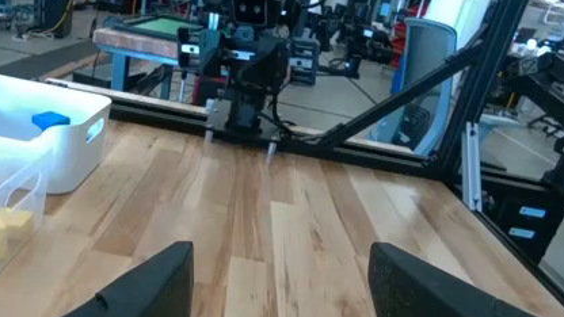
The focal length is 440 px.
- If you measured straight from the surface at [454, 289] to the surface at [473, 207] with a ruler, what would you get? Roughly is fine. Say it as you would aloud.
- sixty-seven centimetres
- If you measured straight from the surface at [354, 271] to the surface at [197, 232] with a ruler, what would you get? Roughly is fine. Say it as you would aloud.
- seventeen centimetres
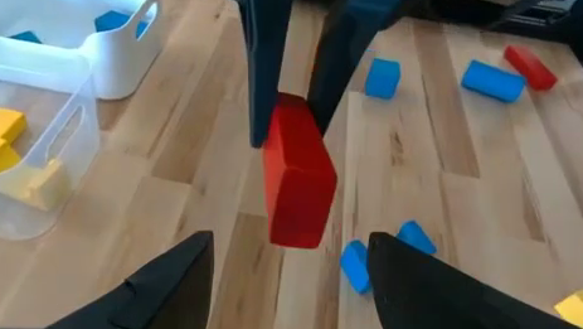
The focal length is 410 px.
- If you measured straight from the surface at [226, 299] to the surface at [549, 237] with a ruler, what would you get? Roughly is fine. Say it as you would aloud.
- twenty-eight centimetres
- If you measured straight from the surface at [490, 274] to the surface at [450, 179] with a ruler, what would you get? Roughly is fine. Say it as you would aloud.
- ten centimetres
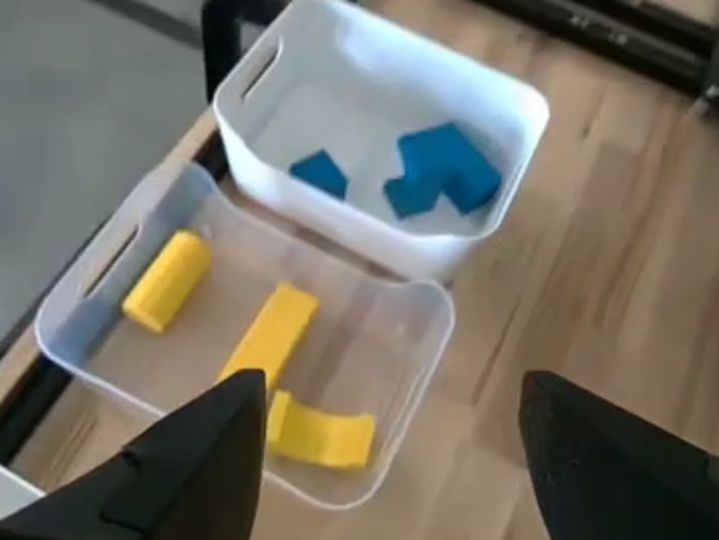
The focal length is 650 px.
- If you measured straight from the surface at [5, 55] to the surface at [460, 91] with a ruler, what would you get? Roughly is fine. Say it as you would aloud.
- one hundred forty-eight centimetres
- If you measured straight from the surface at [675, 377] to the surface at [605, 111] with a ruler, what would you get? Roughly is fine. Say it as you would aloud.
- twenty-three centimetres
